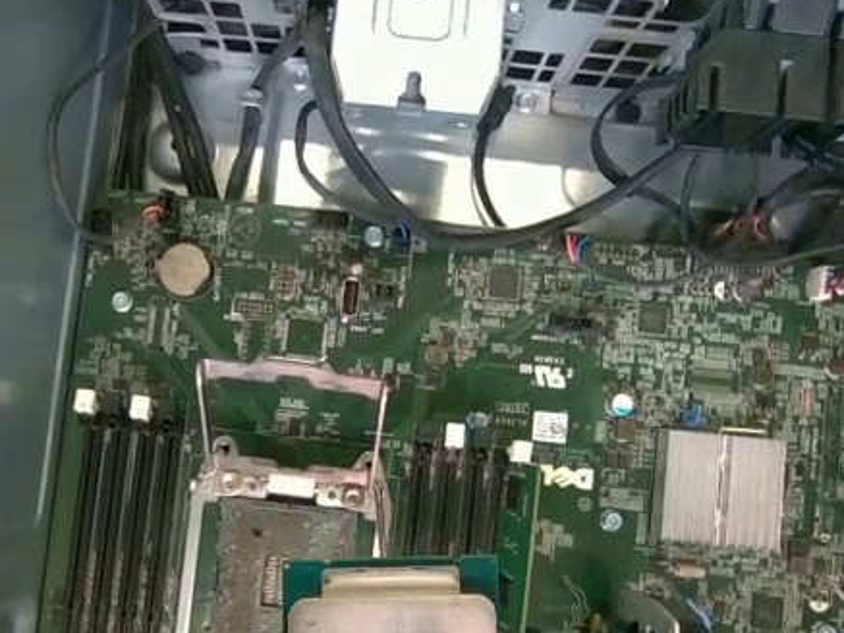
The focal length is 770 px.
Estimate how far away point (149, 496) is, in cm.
29.1
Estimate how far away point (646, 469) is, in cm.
28.9
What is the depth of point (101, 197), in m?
0.300
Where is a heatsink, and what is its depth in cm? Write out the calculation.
Location: (717, 498)
Edges: (656, 485), (783, 495)
Size in pixels = √((783 − 656)² + (495 − 485)²) = 127 px
True size ≈ 4.8 cm
Distance from the camera = focal length × true size ÷ size in pixels = 770 × 4.8 ÷ 127 = 29.1 cm
